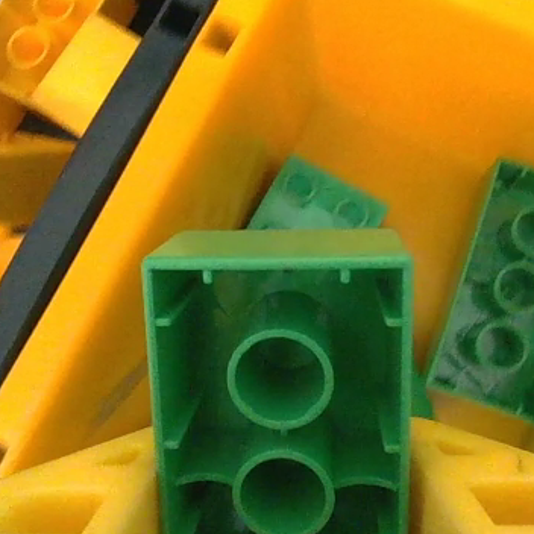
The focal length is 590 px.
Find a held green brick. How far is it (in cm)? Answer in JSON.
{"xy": [281, 380], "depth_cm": 8.2}
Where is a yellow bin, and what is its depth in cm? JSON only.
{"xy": [464, 59], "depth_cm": 12.7}
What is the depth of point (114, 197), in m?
0.111
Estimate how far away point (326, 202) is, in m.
0.164
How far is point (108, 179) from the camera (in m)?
0.113
